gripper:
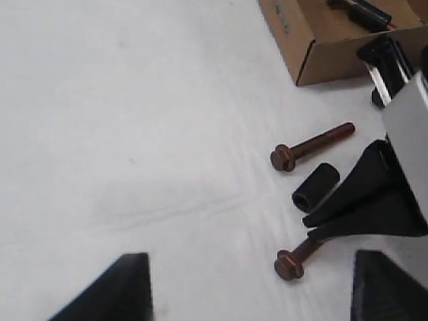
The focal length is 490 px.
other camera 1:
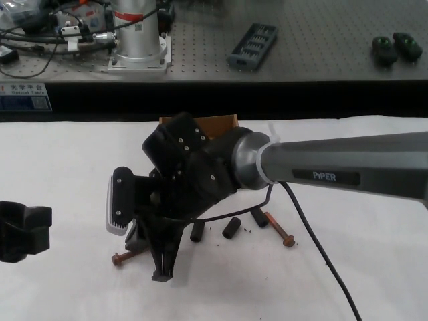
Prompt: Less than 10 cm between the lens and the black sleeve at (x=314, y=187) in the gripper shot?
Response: no

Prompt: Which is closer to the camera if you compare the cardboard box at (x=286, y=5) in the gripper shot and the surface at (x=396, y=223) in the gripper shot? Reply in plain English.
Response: The surface at (x=396, y=223) in the gripper shot.

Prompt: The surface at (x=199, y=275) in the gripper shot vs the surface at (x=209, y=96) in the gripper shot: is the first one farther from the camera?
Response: no

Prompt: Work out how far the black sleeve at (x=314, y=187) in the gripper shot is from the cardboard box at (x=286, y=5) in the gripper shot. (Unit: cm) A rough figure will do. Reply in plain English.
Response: Estimated: 15 cm.

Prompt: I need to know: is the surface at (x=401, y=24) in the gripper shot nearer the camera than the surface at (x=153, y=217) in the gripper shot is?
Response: no

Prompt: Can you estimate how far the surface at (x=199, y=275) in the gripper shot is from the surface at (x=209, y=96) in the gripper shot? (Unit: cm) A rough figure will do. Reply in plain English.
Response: Estimated: 14 cm.

